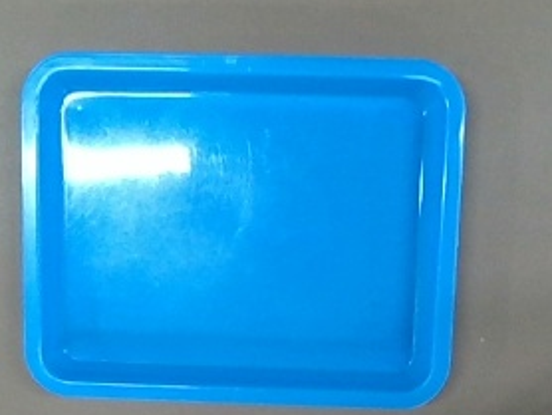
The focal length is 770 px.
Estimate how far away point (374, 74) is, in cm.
57.1
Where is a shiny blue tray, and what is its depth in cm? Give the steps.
Location: (243, 219)
Endpoints: (23, 224), (458, 235)
Apparent span = sqrt((458 - 23)^2 + (235 - 224)^2) = 435 px
Real span: about 33.6 cm
Depth = focal length * real span / apparent span = 770 * 33.6 / 435 = 59.5 cm
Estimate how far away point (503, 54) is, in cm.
59.2
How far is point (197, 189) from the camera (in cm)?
61.3
